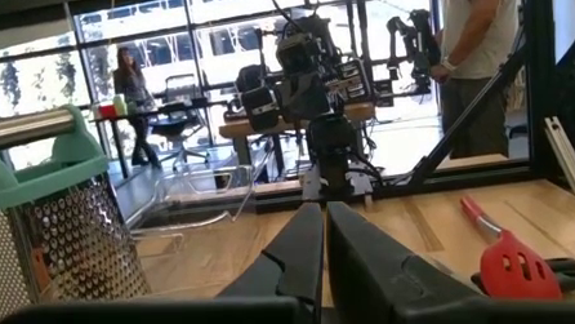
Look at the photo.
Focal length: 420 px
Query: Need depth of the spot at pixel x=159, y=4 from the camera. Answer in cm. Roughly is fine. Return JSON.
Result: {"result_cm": 422}
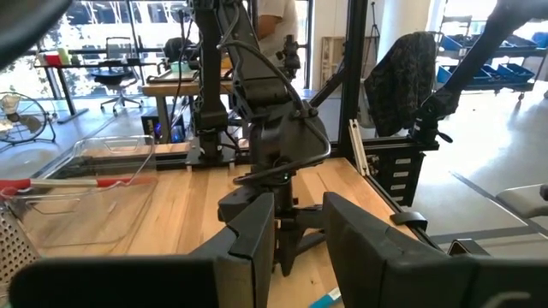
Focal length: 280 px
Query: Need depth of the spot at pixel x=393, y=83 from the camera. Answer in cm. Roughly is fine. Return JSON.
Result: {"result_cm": 200}
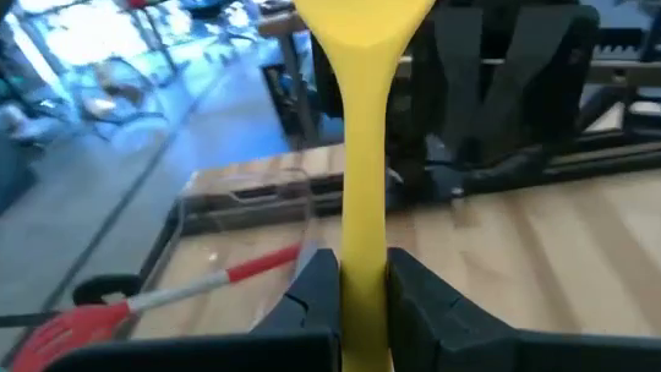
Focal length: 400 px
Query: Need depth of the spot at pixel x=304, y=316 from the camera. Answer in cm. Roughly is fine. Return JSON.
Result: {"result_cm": 7}
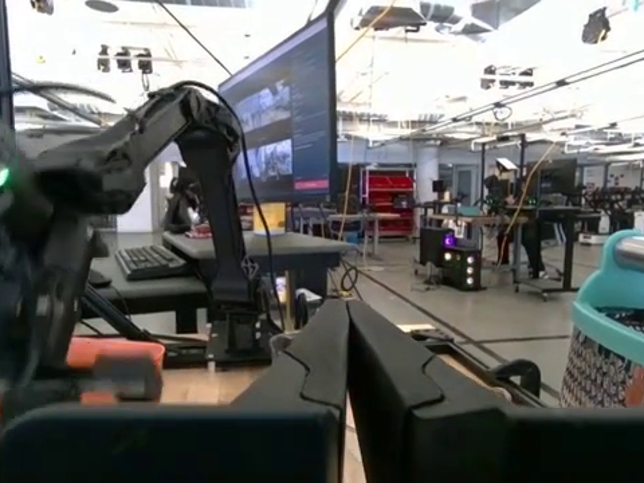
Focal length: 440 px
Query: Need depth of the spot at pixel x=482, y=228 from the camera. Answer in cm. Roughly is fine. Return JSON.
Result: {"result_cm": 508}
